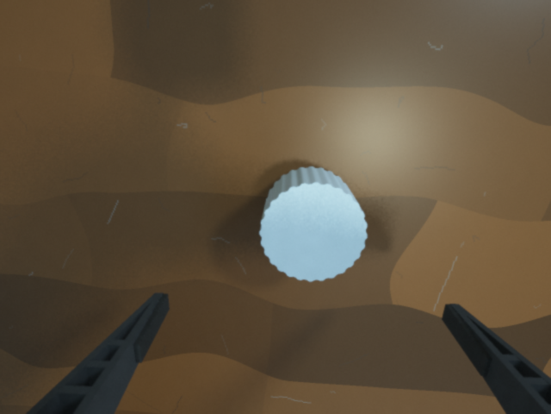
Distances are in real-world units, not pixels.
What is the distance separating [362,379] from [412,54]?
0.511ft

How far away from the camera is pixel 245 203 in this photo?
143 millimetres

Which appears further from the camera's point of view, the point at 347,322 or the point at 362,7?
the point at 347,322

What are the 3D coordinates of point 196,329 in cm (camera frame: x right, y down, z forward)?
(-4.0, 6.2, 16.6)

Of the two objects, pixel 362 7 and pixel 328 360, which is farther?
pixel 328 360

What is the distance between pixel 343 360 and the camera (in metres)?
0.168

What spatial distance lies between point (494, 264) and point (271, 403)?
134 mm

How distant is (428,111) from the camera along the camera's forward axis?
127 mm

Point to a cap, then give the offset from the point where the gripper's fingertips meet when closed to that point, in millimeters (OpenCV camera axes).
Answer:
[312,225], offset (3, -27, 7)

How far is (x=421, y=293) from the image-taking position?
15.4cm

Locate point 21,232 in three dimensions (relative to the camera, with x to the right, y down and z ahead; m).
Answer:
(-0.118, 0.012, 0.152)

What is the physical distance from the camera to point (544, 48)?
0.119 m

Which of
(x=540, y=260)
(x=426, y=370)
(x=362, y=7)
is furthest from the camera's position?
(x=426, y=370)

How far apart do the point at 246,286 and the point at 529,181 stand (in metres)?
0.130

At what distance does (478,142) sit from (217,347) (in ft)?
0.502

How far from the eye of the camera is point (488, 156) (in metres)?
0.132

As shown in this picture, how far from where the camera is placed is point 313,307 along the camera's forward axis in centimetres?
15.9

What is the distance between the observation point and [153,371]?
17.6 centimetres
